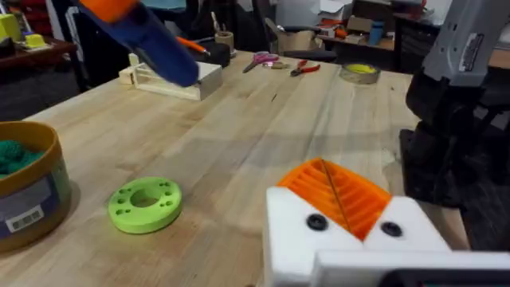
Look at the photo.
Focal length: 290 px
The green holed disc is roughly 8.8 centimeters across.
Measured in 3D, the distance from the green holed disc at (x=144, y=204) to the brown-gold bucket at (x=36, y=187) is 12.0 centimeters.
Of the green holed disc and the brown-gold bucket, the more distant from the viewpoint is the green holed disc.
